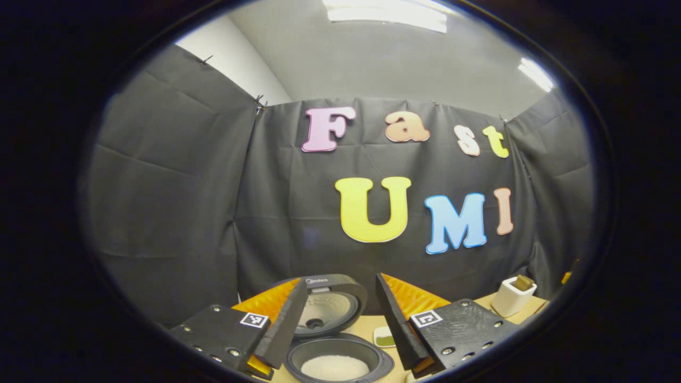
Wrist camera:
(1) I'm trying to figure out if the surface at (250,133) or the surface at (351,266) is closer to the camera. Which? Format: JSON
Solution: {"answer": "surface at (351,266)"}
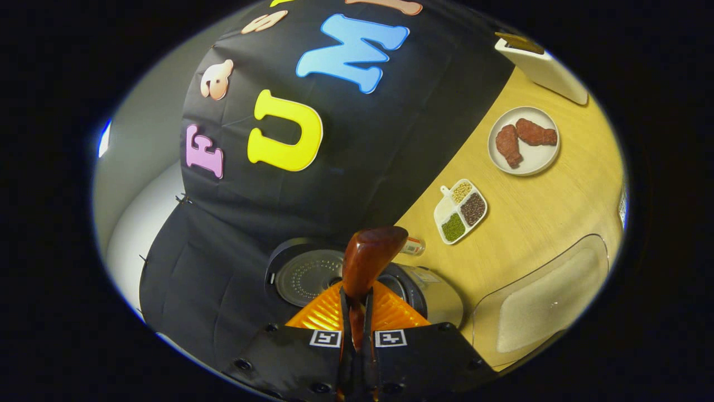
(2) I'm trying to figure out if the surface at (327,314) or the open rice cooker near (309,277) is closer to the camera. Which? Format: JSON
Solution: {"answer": "surface at (327,314)"}
